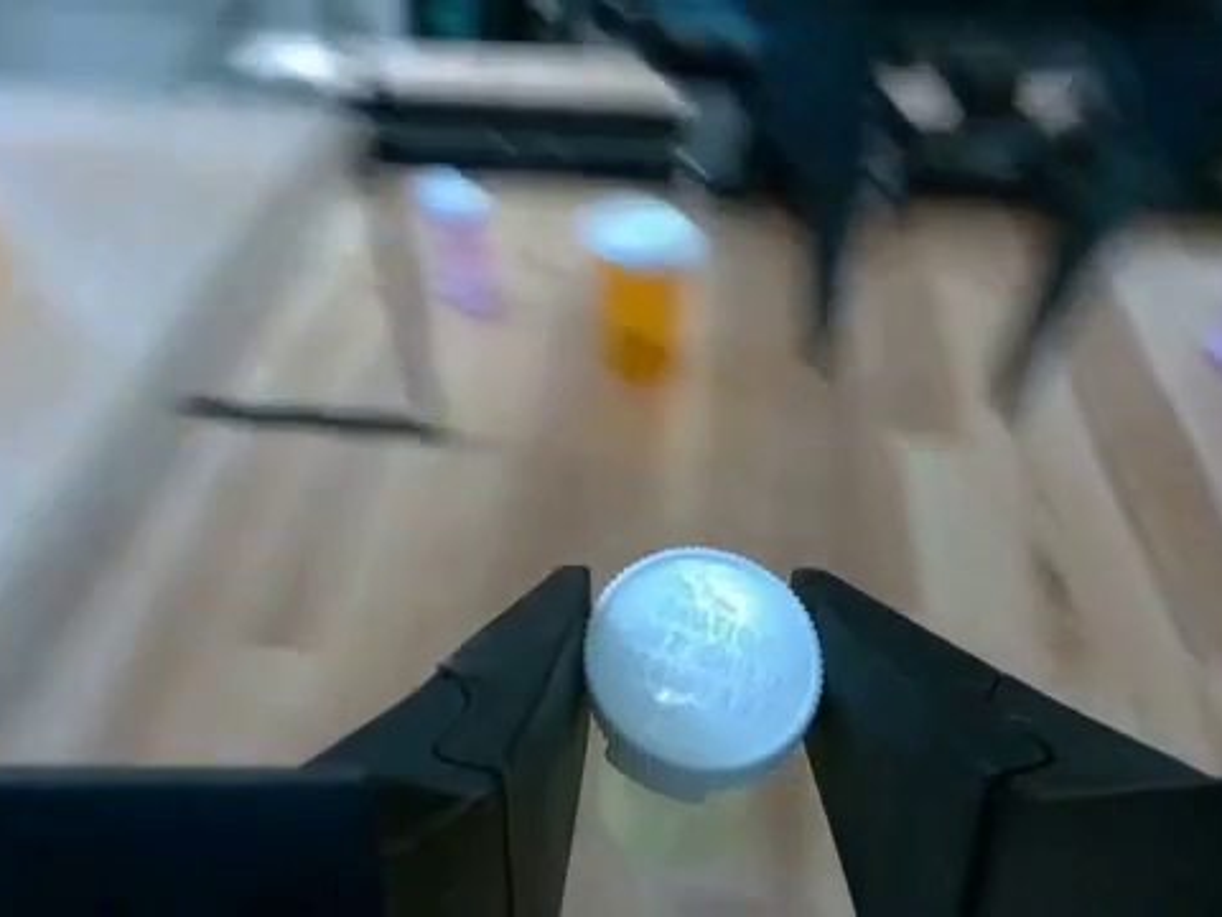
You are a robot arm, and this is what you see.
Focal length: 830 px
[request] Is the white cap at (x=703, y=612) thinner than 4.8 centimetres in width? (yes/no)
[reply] yes
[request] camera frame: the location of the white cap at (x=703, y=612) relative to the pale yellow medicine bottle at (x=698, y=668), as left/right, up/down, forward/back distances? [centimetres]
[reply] 0.1 centimetres to the right, 0.5 centimetres up, 0.4 centimetres forward
